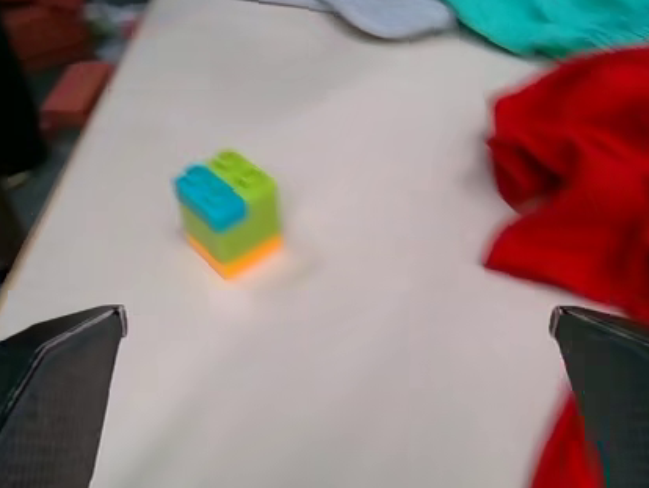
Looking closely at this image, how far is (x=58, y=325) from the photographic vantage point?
0.081 m

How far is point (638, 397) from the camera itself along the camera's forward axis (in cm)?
7.8

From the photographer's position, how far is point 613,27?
1.143 feet

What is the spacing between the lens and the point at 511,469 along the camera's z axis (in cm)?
19.5

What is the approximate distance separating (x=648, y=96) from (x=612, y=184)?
0.063m

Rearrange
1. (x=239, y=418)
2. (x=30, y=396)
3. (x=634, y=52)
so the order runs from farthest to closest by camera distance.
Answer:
(x=634, y=52) → (x=239, y=418) → (x=30, y=396)

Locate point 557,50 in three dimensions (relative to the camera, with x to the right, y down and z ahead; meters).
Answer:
(0.135, -0.111, 0.358)

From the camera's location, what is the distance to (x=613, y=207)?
24.3 centimetres

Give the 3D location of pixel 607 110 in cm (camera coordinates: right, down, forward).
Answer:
(12.7, -6.0, 27.8)

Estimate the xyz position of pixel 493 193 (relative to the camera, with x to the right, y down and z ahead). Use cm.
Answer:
(7.7, -2.3, 28.2)

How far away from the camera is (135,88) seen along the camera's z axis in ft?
1.132

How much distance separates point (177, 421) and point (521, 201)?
172mm

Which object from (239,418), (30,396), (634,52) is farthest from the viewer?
(634,52)

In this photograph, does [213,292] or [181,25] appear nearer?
[213,292]

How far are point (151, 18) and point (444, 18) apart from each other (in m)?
0.186

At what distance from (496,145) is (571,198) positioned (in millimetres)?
42

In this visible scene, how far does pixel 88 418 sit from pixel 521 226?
0.674 feet

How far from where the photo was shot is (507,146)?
0.892 feet

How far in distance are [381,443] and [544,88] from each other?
0.183 meters

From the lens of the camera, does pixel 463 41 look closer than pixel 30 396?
No

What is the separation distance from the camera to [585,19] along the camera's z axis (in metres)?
0.361

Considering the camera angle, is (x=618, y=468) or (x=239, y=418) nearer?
(x=618, y=468)

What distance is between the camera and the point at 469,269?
0.828 ft
